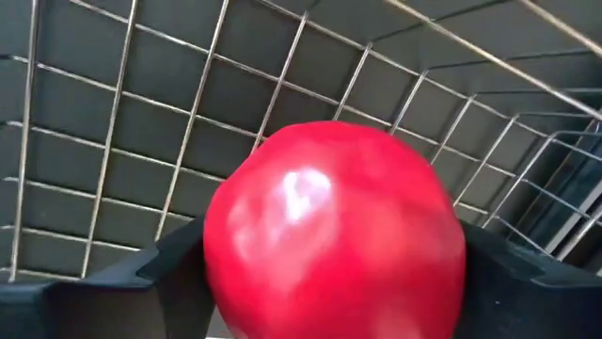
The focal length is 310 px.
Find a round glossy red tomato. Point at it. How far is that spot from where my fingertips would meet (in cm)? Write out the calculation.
Where the fingertips would meet: pixel (329, 222), depth ~ 10.9 cm
Round glossy red tomato: pixel (335, 252), depth ~ 5.9 cm
Forward = object depth - fingertip depth = 5.9 - 10.9 = -5.0 cm
Right of the fingertips ~ -0.4 cm
Down from the fingertips ~ -0.3 cm
Total distance = sqrt(forward**2 + right**2 + down**2) = sqrt((-5.0)**2 + (-0.4)**2 + (-0.3)**2) = 5.0 cm
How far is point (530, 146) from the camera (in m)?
0.17
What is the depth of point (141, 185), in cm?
15.1
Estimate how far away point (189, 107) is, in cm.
13.7
